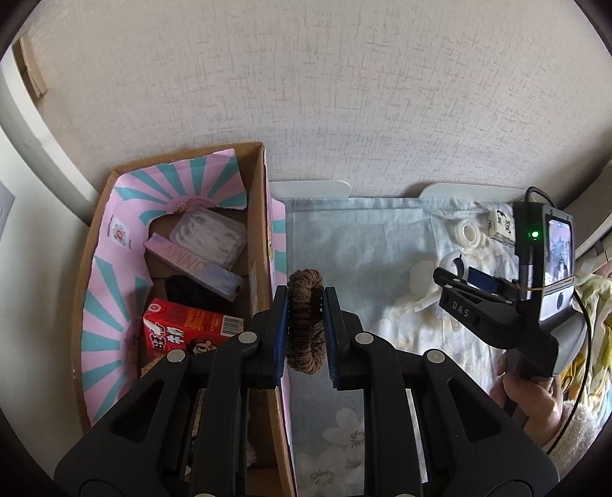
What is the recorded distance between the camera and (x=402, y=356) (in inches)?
2.80

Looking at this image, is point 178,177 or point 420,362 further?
point 178,177

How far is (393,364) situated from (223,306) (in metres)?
0.186

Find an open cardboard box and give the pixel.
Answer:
[264,229]

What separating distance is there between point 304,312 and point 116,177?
0.233 meters

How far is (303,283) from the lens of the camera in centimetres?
12.6

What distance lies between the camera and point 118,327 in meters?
0.162

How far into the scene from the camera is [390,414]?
48 millimetres

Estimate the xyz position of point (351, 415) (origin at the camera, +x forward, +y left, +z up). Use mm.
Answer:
(190, -48, -171)

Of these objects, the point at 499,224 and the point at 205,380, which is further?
the point at 499,224

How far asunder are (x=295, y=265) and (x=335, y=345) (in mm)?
184

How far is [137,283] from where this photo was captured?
0.200 meters

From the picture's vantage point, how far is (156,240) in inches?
9.11

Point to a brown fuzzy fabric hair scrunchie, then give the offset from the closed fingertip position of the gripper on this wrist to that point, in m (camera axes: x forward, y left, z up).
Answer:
(305, 320), offset (-0.012, -0.001, -0.004)

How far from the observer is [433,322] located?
0.231 meters

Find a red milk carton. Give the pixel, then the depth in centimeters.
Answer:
(187, 333), 16.7 centimeters

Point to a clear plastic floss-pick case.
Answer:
(209,237)

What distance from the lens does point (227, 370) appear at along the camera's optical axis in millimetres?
63

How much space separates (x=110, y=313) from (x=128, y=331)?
0.032 metres

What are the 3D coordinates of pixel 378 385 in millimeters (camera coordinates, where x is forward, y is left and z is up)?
(57, -21, -40)

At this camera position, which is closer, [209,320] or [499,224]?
[209,320]
